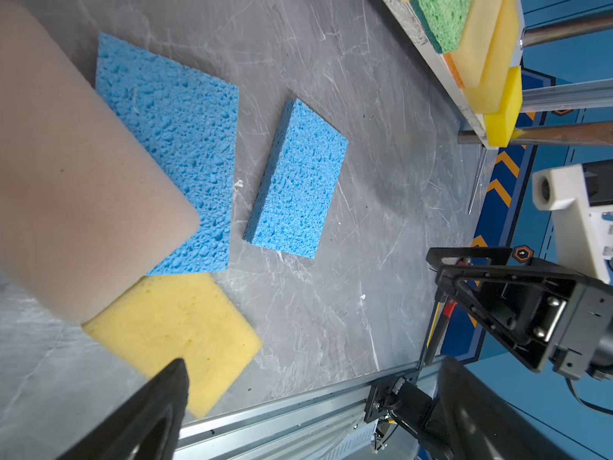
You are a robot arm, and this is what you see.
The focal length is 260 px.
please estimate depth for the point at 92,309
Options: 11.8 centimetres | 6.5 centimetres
11.8 centimetres
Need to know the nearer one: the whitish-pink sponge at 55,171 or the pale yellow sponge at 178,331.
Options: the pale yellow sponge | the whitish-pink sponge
the whitish-pink sponge
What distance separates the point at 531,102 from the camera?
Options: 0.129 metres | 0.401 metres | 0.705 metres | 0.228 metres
0.705 metres
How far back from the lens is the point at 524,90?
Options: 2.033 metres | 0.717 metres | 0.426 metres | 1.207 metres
0.717 metres
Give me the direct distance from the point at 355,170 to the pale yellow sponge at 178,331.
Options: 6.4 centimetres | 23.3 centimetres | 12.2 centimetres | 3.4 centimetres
23.3 centimetres
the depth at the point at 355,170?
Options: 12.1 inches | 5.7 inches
12.1 inches
